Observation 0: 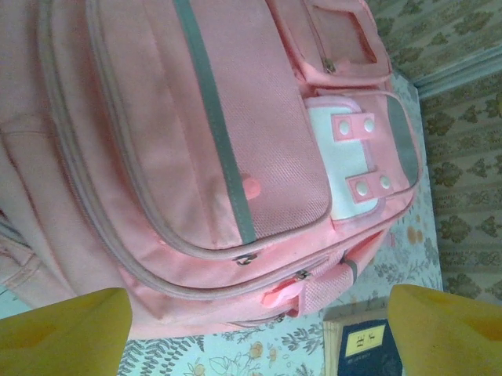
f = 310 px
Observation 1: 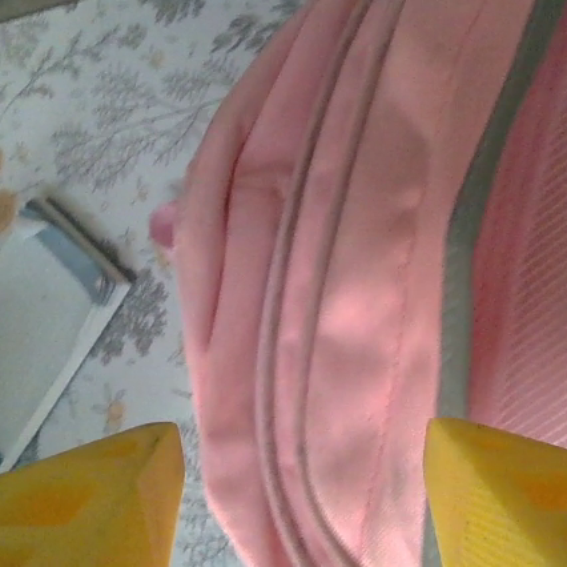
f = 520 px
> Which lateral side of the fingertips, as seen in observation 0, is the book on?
right
